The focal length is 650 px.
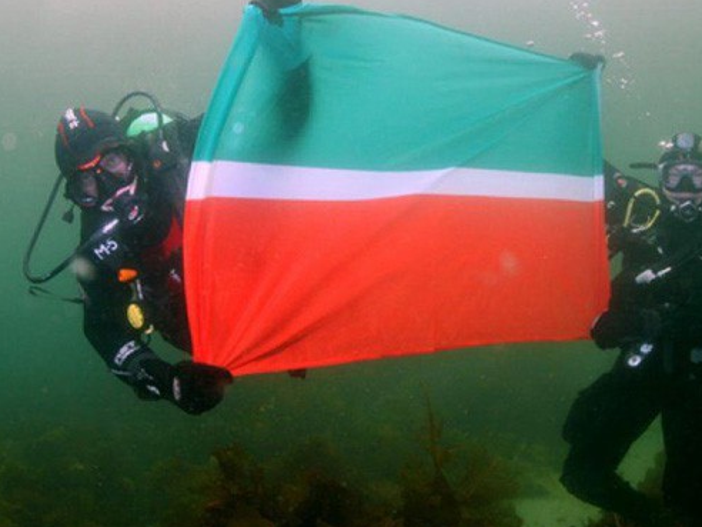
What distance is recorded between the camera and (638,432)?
15.3ft

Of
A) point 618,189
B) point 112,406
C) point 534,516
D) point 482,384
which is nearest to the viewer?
point 618,189

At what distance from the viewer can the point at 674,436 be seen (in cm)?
431

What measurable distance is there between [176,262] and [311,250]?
1.08 m

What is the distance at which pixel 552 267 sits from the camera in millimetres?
3679

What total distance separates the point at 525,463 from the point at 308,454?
329 centimetres

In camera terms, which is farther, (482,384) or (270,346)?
(482,384)

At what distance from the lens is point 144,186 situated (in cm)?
386

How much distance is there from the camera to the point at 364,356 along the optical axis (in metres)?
3.21

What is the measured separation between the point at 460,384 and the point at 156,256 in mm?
8096

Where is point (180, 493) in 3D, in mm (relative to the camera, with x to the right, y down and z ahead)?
(-1685, 2294, 6549)

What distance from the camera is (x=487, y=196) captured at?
3.73 m

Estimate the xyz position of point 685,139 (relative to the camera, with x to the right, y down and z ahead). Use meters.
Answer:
(2.29, -0.86, 4.26)

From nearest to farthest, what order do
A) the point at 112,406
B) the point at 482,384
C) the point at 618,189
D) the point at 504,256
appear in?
the point at 504,256, the point at 618,189, the point at 482,384, the point at 112,406

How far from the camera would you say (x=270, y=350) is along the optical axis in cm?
303

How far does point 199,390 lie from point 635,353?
293 centimetres

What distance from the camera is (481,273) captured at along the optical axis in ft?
11.6

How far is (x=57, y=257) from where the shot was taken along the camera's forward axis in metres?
80.1

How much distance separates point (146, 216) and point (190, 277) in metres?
1.01

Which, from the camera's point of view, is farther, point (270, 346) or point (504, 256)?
point (504, 256)

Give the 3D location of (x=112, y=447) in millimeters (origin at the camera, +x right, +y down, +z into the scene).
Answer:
(-3675, 2864, 10335)

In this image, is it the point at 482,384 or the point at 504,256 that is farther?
the point at 482,384

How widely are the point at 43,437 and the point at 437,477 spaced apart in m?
10.1
